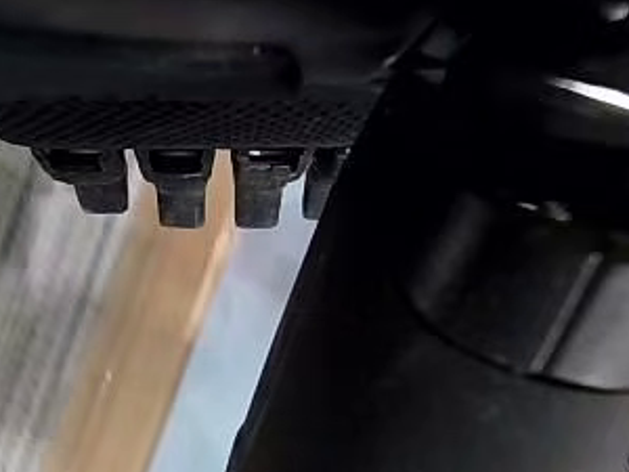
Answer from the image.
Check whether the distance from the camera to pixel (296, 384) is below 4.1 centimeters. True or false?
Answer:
false
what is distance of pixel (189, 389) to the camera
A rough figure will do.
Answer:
46 centimeters
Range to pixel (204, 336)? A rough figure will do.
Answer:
46 centimeters
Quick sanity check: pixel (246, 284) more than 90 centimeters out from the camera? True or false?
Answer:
false
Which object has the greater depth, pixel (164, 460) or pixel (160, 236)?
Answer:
pixel (160, 236)
